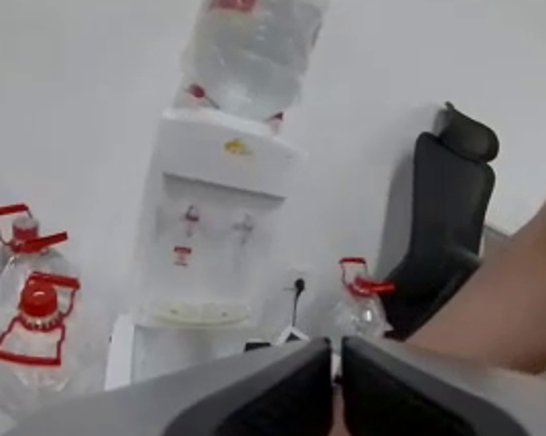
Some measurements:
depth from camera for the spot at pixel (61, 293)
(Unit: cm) about 54.9 cm
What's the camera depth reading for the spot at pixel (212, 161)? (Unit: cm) about 55.4 cm
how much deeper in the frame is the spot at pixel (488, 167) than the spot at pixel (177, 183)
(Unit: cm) about 48.6 cm
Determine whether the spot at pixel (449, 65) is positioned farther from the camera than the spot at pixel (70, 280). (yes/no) yes
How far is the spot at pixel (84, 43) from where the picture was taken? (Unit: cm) about 63.9 cm
